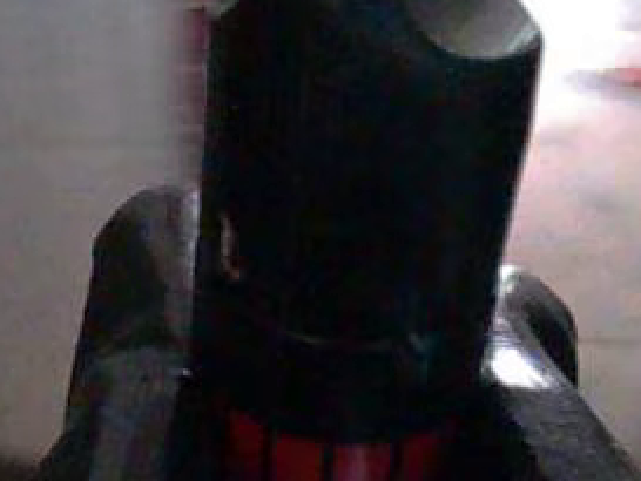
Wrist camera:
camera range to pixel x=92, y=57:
700 mm
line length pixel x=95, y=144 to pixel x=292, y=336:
709 mm
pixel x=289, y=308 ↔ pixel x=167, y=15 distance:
639 mm
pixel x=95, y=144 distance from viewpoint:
749 mm
